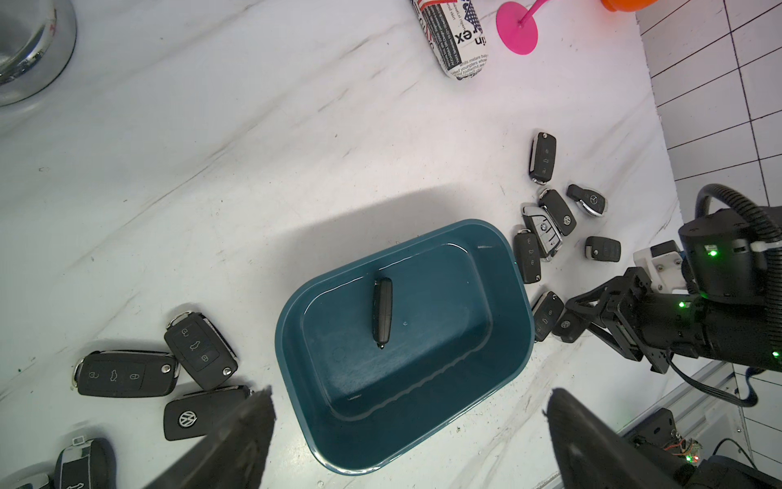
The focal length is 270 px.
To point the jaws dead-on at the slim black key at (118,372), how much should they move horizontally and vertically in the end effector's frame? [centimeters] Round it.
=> left: 23 centimeters and down: 10 centimeters
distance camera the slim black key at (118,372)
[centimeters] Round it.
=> 22 centimeters
